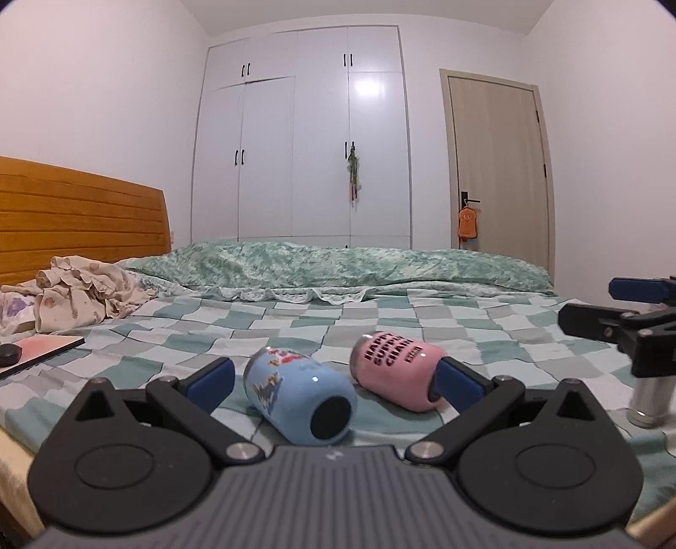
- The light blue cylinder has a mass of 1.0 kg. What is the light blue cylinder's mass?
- The light blue cylinder's mass is 1.0 kg.
- Which lies at the greater depth: the door at (498, 165) or the green quilt at (338, 266)?
- the door
- Distance from camera: which is greater, the blue cup at (295, 398) or the white wardrobe at (304, 139)?
- the white wardrobe
- Give me the range from the camera to the surface at (209, 264). Report lengths in cm. Roughly is fine. Say it as you would aloud.
- one hundred twenty-two centimetres
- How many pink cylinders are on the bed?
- There is one pink cylinder on the bed.
- If you measured straight from the surface at (347, 210) to the blue cup at (295, 398) with a ruler, what would you get (cm)? Roughly is fine. Say it as you would aloud.
- two hundred twelve centimetres
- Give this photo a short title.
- Gripper over a bedroom bed
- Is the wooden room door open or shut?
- Shut
